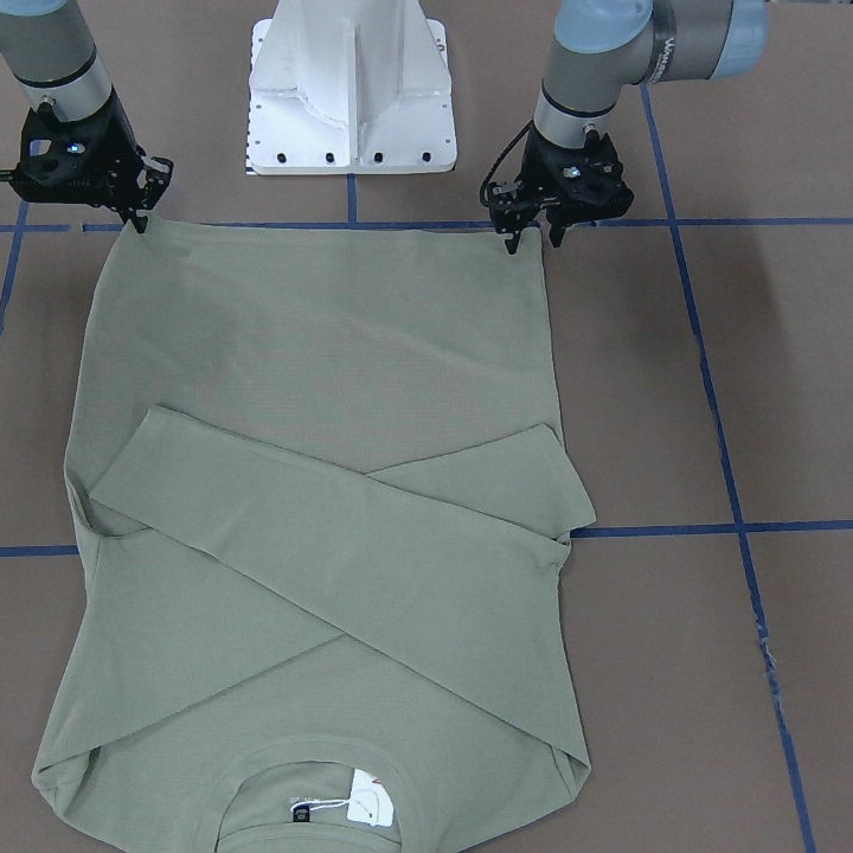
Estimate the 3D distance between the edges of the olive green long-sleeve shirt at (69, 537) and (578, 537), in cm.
51.0
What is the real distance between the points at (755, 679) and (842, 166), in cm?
69.6
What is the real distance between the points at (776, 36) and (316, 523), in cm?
97.4
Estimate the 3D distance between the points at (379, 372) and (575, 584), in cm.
31.1
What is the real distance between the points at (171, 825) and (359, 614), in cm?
24.5
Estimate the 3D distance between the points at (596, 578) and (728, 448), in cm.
21.6
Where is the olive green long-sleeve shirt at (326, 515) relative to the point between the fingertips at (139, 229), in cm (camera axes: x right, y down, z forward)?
21.8, 31.4, -7.8
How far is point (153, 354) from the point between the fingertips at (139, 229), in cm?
14.2
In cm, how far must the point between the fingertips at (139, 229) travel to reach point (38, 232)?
14.8
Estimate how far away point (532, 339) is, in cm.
94.2
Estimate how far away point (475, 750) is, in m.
0.754
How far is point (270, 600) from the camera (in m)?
0.802
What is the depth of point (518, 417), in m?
0.900
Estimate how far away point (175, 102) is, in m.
1.070
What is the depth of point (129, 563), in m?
0.807
